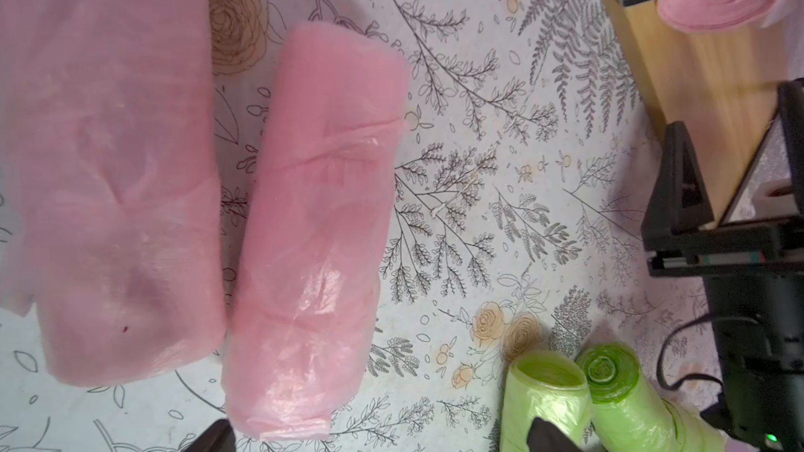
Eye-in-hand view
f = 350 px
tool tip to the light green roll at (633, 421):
276 millimeters
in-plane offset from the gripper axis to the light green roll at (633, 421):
193 millimeters right, 157 millimeters down
